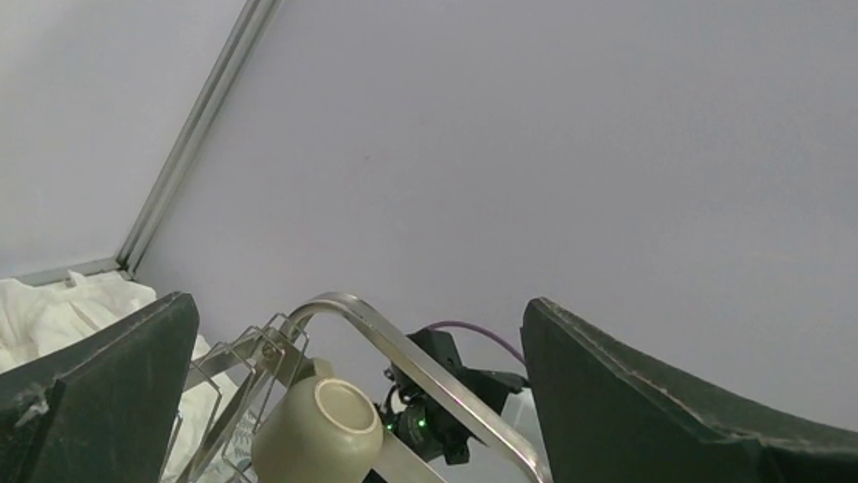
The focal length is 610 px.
To center on the mug at pixel column 317, row 446, the arm must translate left.
The mug at pixel column 317, row 446 sits 12.2 inches from the camera.
